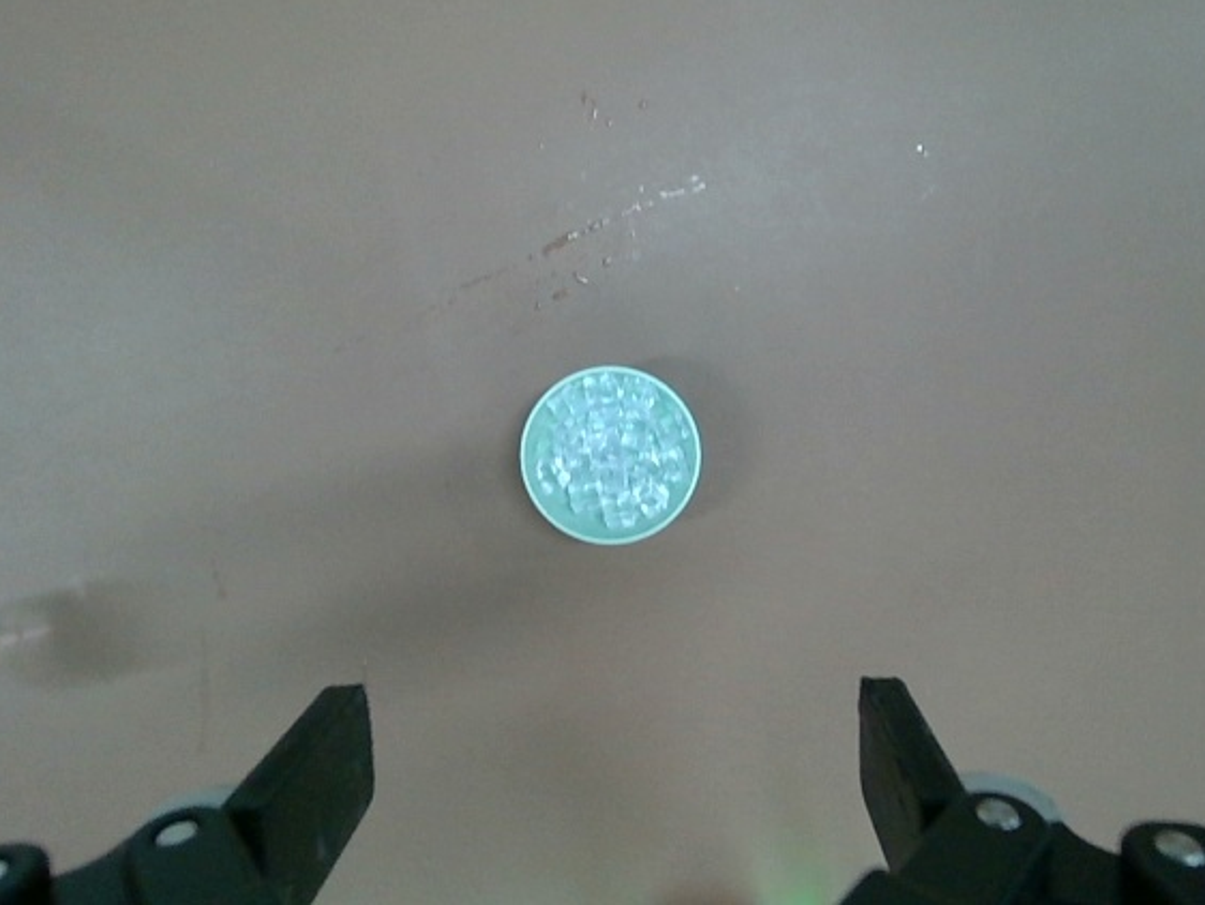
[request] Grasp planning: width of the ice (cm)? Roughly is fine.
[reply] 11 cm
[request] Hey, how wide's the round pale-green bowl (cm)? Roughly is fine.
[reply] 14 cm
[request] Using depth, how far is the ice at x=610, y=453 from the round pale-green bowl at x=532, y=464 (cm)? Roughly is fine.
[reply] 6 cm
